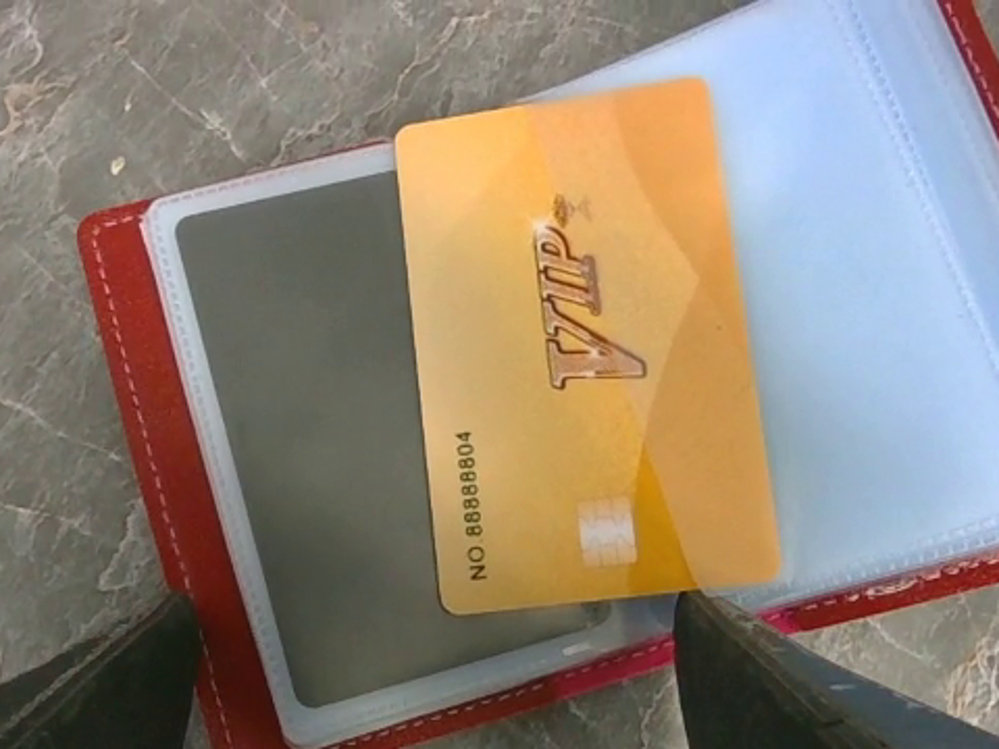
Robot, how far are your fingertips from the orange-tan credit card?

1.8 inches in a straight line.

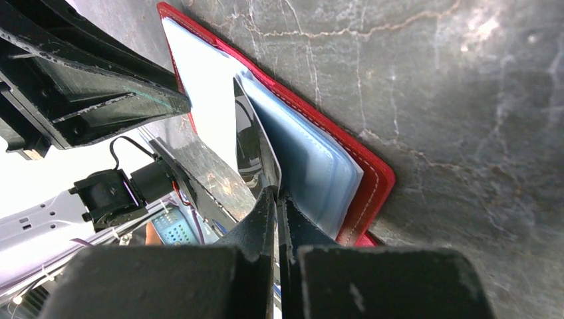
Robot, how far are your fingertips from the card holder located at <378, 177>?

2.7 inches in a straight line.

